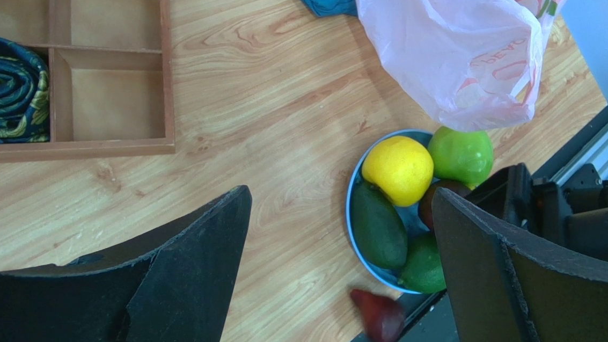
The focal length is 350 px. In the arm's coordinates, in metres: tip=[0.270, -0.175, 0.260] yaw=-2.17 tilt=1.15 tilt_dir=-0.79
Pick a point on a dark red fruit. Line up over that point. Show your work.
Dark red fruit: pixel (382, 311)
Spot straight below the gripper: (254, 218)
Error right in the image ≈ 0.134 m
Error up in the image ≈ -0.095 m
Image right, in the arm's axes = (cos(yaw), sin(yaw)) = (cos(-2.17), sin(-2.17)) = (-0.564, -0.826)
Image up, in the arm's axes = (-sin(yaw), cos(yaw)) = (0.826, -0.564)
Move = error right × image right + error up × image up = 0.134 × (-0.564, -0.826) + (-0.095) × (0.826, -0.564) = (-0.154, -0.057) m
Target = tip + move = (0.270, -0.175) + (-0.154, -0.057) = (0.116, -0.232) m
Length of the move = √((-0.154)² + (-0.057)²) = 0.164 m
Lined up to begin with (within 0.02 m)? 0.164 ≥ 0.02, so no
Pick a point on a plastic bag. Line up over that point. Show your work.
Plastic bag: pixel (458, 23)
Spot straight below the gripper: (254, 218)
Error right in the image ≈ 0.141 m
Error up in the image ≈ 0.168 m
Image right, in the arm's axes = (cos(yaw), sin(yaw)) = (cos(-2.17), sin(-2.17)) = (-0.564, -0.826)
Image up, in the arm's axes = (-sin(yaw), cos(yaw)) = (0.826, -0.564)
Move = error right × image right + error up × image up = 0.141 × (-0.564, -0.826) + 0.168 × (0.826, -0.564) = (0.059, -0.211) m
Target = tip + move = (0.270, -0.175) + (0.059, -0.211) = (0.329, -0.386) m
Length of the move = √(0.059² + (-0.211)²) = 0.219 m
Lined up to begin with (within 0.02 m)? 0.219 ≥ 0.02, so no
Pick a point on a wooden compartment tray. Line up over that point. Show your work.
Wooden compartment tray: pixel (81, 4)
Spot straight below the gripper: (254, 218)
Error right in the image ≈ -0.185 m
Error up in the image ≈ 0.205 m
Image right, in the arm's axes = (cos(yaw), sin(yaw)) = (cos(-2.17), sin(-2.17)) = (-0.564, -0.826)
Image up, in the arm's axes = (-sin(yaw), cos(yaw)) = (0.826, -0.564)
Move = error right × image right + error up × image up = -0.185 × (-0.564, -0.826) + 0.205 × (0.826, -0.564) = (0.274, 0.037) m
Target = tip + move = (0.270, -0.175) + (0.274, 0.037) = (0.544, -0.138) m
Length of the move = √(0.274² + 0.037²) = 0.276 m
Lined up to begin with (within 0.02 m)? 0.276 ≥ 0.02, so no
